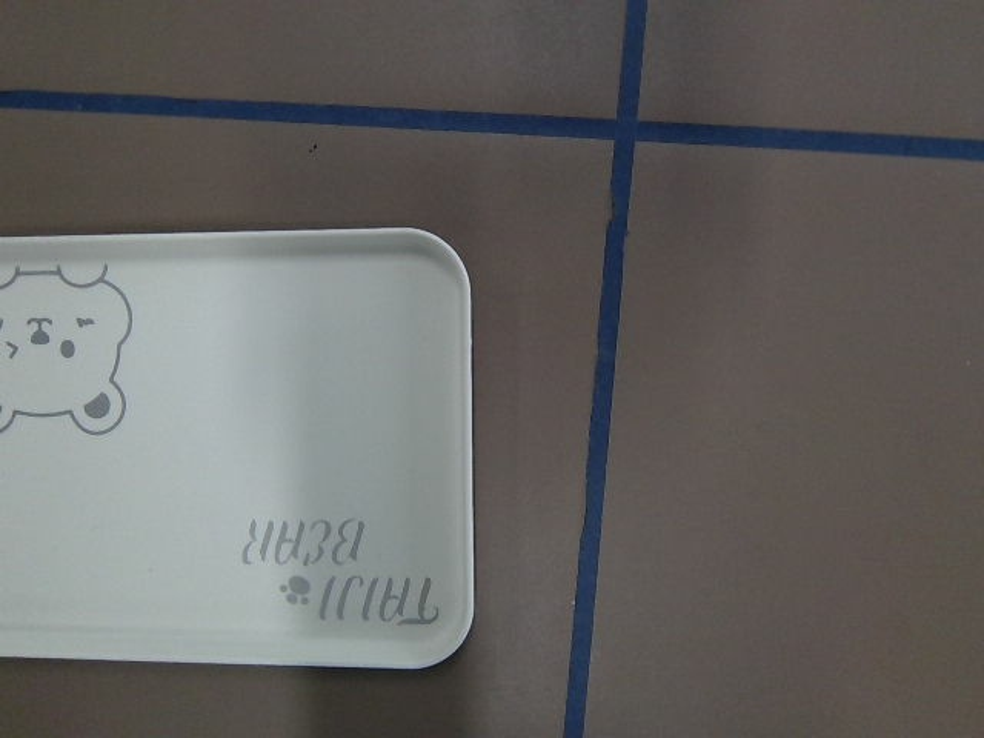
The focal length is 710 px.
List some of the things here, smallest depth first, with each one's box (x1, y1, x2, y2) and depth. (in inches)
- blue tape: [638, 123, 984, 161]; 13.7 in
- blue tape: [564, 0, 647, 738]; 14.1 in
- white rectangular tray: [0, 229, 474, 667]; 14.8 in
- blue tape: [0, 91, 617, 140]; 14.9 in

